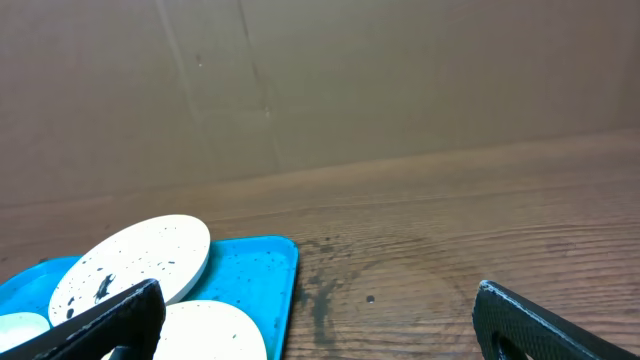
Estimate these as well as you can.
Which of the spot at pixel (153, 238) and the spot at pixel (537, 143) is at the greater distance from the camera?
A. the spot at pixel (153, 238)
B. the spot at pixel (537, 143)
B. the spot at pixel (537, 143)
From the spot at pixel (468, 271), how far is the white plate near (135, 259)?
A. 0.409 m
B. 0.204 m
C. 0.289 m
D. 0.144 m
A. 0.409 m
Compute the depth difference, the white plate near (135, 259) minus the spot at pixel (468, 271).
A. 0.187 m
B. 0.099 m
B. 0.099 m
